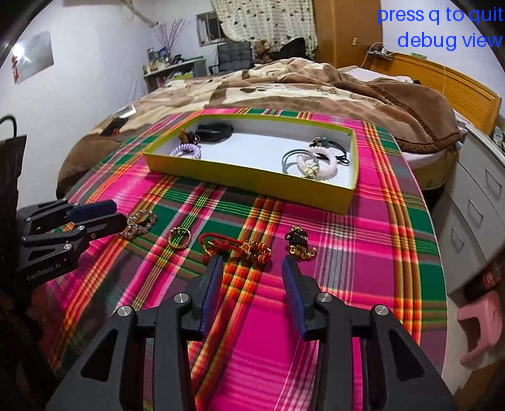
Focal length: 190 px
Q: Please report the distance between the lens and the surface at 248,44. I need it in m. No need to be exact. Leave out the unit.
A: 1.77
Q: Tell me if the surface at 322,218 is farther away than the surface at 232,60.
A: no
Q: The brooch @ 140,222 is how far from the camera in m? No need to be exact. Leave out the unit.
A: 0.19
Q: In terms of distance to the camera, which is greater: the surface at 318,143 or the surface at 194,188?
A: surface at 318,143
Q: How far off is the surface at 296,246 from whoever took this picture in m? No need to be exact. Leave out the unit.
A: 0.15
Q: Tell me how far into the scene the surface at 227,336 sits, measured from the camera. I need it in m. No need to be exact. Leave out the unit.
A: 0.11
